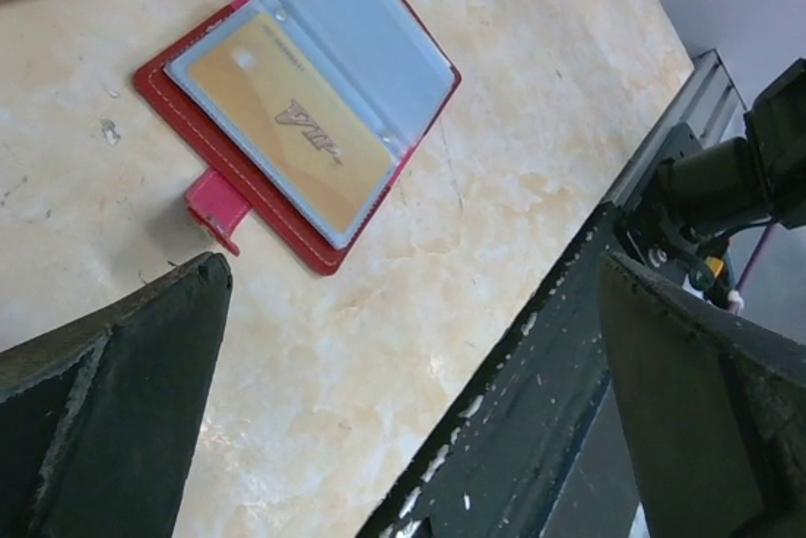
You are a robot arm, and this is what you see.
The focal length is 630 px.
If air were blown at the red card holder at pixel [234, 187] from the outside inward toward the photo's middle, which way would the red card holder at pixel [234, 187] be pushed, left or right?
right
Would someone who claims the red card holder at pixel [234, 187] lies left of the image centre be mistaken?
no
